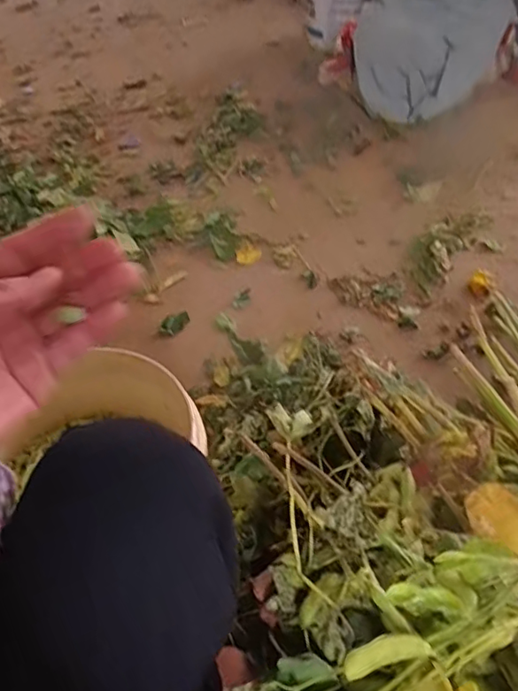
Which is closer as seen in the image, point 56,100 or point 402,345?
point 402,345

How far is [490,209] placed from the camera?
112.4 cm

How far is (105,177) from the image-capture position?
132.3cm

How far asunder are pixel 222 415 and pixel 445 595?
0.539 metres

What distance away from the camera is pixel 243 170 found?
1307 millimetres

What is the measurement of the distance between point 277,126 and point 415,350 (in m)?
0.826

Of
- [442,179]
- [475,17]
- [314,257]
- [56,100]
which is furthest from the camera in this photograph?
[56,100]

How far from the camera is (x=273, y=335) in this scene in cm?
92.5

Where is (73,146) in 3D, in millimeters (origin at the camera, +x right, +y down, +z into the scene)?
(-459, -487, 1432)

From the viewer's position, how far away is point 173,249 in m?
1.122

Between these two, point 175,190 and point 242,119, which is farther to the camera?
point 242,119

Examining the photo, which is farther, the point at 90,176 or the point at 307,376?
the point at 90,176

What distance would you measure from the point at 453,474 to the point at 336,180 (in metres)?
0.941

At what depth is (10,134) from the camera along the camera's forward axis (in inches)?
58.39

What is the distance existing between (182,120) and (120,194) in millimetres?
353

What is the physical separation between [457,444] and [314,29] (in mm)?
1640

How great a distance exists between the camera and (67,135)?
4.779 ft

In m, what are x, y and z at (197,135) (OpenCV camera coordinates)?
(-0.156, -0.511, 1.449)

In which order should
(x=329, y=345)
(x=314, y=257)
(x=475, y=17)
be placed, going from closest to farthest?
(x=329, y=345)
(x=314, y=257)
(x=475, y=17)

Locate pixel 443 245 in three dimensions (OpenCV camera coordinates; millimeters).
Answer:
(325, -174, 1057)

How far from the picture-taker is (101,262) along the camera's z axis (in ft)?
0.911

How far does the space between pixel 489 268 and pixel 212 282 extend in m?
0.475

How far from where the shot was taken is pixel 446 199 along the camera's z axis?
3.809 ft
